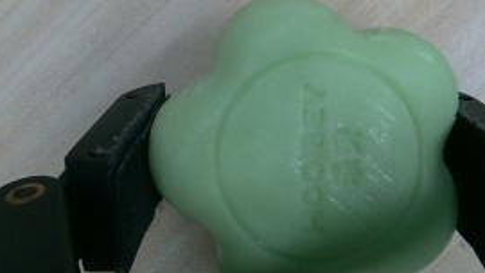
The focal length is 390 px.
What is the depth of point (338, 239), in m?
0.071
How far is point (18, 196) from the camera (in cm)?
6.5
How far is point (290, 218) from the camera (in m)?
0.071
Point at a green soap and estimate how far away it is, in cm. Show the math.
Location: (297, 142)
Opposite edges: (151, 146), (441, 150)
Span in the image = sqrt((441 - 151)^2 + (150 - 146)^2) = 290 px
Physical span: about 5.6 cm
Depth = focal length * physical span / span in the image = 390 * 5.6 / 290 = 7.5 cm
